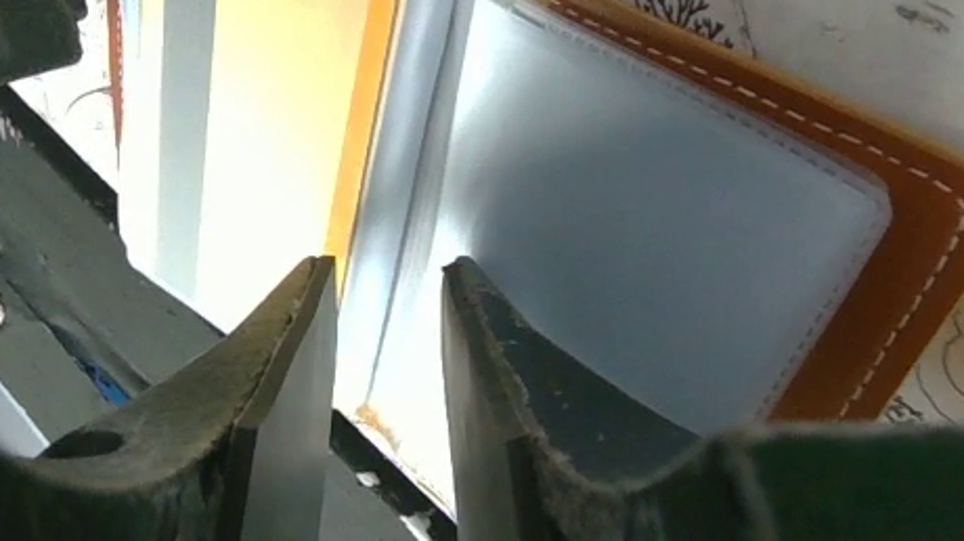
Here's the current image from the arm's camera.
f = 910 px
The distance between the camera and the brown cover seen at (948, 196) comes out to 9.9 cm.
To line the gripper up with the brown cover seen at (948, 196), it needs to move 6.2 cm right.
